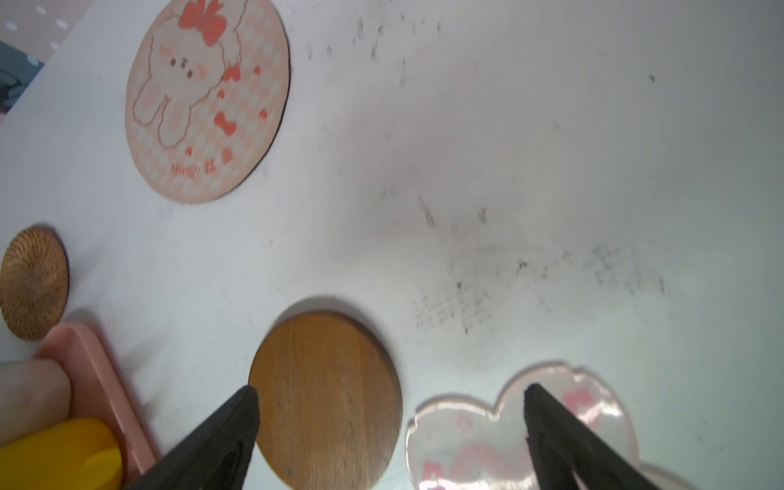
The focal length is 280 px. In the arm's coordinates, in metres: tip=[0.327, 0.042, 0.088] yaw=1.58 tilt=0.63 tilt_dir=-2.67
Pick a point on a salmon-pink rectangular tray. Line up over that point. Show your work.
Salmon-pink rectangular tray: pixel (72, 346)
Spot straight below the gripper: (427, 339)
Gap right in the image ≈ -0.332 m
Gap up in the image ≈ -0.026 m
Image right, in the arm's axes = (cos(yaw), sin(yaw)) = (cos(1.58), sin(1.58)) = (-0.009, 1.000)
Image up, in the arm's axes = (-sin(yaw), cos(yaw)) = (-1.000, -0.009)
Move = gap right × image right + gap up × image up = -0.332 × (-0.009, 1.000) + (-0.026) × (-1.000, -0.009) = (0.029, -0.332) m
Target = tip + move = (0.327, 0.042) + (0.029, -0.332) = (0.356, -0.290) m
Length of the move = √(0.029² + (-0.332)²) = 0.333 m
Lined up to begin with (within 0.02 m)? 0.333 ≥ 0.02, so no
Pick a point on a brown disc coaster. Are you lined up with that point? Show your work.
Brown disc coaster: pixel (325, 381)
Spot straight below the gripper: (427, 339)
Gap right in the image ≈ -0.064 m
Gap up in the image ≈ -0.027 m
Image right, in the arm's axes = (cos(yaw), sin(yaw)) = (cos(1.58), sin(1.58)) = (-0.009, 1.000)
Image up, in the arm's axes = (-sin(yaw), cos(yaw)) = (-1.000, -0.009)
Move = gap right × image right + gap up × image up = -0.064 × (-0.009, 1.000) + (-0.027) × (-1.000, -0.009) = (0.028, -0.064) m
Target = tip + move = (0.327, 0.042) + (0.028, -0.064) = (0.355, -0.022) m
Length of the move = √(0.028² + (-0.064)²) = 0.070 m
Lined up (within 0.02 m)? 0.070 ≥ 0.02, so no
